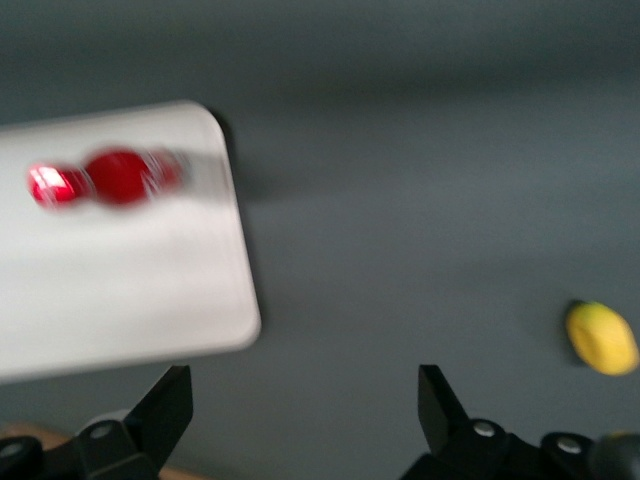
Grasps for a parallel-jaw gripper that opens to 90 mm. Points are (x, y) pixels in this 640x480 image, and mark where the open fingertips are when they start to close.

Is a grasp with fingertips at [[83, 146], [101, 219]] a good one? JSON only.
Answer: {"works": true}

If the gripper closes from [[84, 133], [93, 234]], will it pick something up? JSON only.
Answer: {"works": true}

